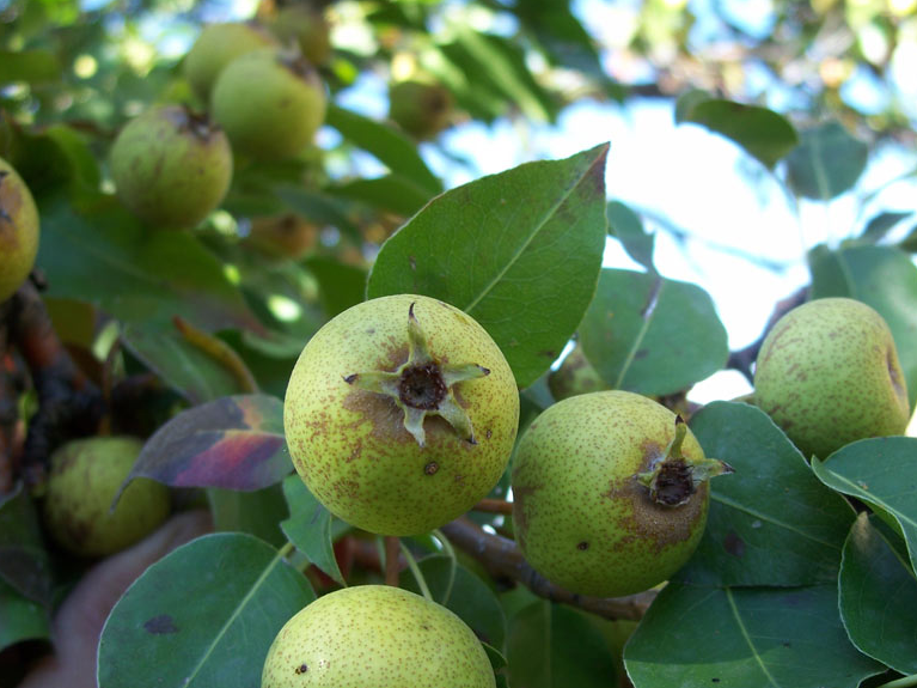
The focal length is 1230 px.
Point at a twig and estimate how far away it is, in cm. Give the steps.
Location: (537, 580)
Endpoints: (444, 530), (640, 619)
Size in the image = sqrt((640 - 444)^2 + (619 - 530)^2) = 215 px
True size: about 4.0 cm
Distance = focal length * true size / size in the image = 1230 * 4.0 / 215 = 22.9 cm
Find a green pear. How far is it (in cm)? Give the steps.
Location: (401, 415)
Endpoints: (358, 525), (442, 303)
Size in the image = sqrt((442 - 358)^2 + (525 - 303)^2) = 237 px
True size: about 3.3 cm
Distance = focal length * true size / size in the image = 1230 * 3.3 / 237 = 17.1 cm
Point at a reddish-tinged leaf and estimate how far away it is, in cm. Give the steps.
Location: (220, 446)
Endpoints: (134, 463), (283, 434)
Size in the image = sqrt((283 - 134)^2 + (463 - 434)^2) = 152 px
True size: about 2.5 cm
Distance = focal length * true size / size in the image = 1230 * 2.5 / 152 = 20.2 cm
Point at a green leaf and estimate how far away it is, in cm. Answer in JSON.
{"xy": [188, 655], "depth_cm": 19.4}
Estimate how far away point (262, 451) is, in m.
0.205
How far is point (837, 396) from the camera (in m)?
0.209
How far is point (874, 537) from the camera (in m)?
0.196
